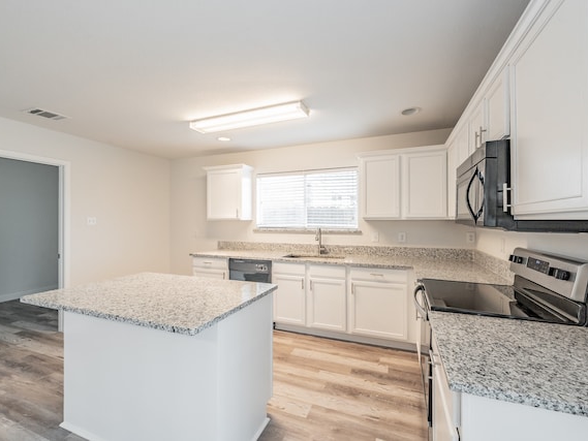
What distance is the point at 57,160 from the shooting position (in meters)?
3.28

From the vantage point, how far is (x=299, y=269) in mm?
3307

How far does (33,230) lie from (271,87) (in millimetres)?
5216

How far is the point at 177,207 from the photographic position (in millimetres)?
4802

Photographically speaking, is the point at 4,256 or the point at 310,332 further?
the point at 4,256

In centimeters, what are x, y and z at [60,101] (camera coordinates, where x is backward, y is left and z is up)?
(-248, 205, 104)

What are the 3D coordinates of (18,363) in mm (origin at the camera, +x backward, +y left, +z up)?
(-2630, 2569, -1327)

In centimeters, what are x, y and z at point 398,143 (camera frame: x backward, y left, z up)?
(-347, -124, 92)

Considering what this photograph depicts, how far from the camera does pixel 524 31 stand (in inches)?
47.2

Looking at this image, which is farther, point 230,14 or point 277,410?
point 277,410

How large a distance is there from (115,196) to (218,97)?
8.13ft

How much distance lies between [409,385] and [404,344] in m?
0.69

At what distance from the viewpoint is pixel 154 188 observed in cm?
457

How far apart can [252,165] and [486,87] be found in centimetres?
307

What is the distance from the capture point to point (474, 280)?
2.19m

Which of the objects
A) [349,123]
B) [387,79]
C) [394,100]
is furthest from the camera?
[349,123]

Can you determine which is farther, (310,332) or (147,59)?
(310,332)

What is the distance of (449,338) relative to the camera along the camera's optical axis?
3.73ft

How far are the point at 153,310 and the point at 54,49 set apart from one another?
172 centimetres

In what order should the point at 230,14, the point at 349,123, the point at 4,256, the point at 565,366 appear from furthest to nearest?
the point at 4,256
the point at 349,123
the point at 230,14
the point at 565,366

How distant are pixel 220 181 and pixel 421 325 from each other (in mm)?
3055

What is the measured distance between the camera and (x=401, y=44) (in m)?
1.75

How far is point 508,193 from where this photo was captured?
1.38 m
